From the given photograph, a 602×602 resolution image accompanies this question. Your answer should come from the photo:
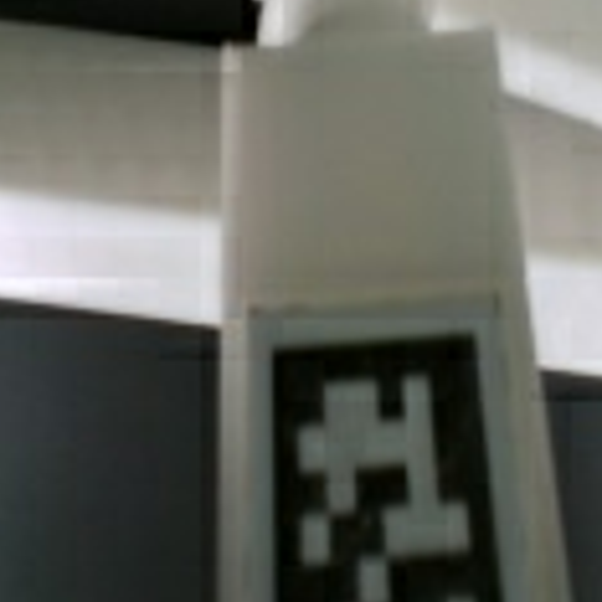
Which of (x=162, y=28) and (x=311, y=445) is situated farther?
(x=162, y=28)

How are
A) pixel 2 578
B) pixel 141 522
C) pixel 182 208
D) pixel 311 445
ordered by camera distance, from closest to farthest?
pixel 311 445, pixel 182 208, pixel 141 522, pixel 2 578

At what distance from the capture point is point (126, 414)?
0.842 ft

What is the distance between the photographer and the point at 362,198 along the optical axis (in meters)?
0.079

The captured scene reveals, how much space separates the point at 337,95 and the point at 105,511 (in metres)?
0.220

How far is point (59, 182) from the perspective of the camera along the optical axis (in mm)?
172

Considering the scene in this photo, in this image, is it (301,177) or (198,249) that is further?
(198,249)

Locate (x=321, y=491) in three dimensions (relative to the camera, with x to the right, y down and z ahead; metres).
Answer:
(0.002, 0.009, 0.071)

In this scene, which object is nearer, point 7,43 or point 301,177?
point 301,177

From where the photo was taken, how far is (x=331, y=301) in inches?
2.99

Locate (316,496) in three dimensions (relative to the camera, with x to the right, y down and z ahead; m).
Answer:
(0.001, 0.010, 0.071)

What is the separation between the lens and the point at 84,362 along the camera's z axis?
24.7 cm

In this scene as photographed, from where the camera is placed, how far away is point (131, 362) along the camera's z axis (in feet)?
0.802

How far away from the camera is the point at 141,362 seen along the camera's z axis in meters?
0.244

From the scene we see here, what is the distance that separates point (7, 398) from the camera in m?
0.261

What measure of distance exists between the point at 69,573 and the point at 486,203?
0.259m

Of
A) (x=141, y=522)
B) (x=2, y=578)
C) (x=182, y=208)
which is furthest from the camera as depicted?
(x=2, y=578)

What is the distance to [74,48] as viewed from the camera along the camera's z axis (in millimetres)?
184

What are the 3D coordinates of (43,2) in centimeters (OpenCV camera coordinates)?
(-5.9, -3.8, 18.7)

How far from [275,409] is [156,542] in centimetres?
22.6

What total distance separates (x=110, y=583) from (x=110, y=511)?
30mm

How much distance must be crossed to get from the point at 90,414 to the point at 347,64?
0.632ft

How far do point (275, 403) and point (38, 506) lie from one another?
0.772ft
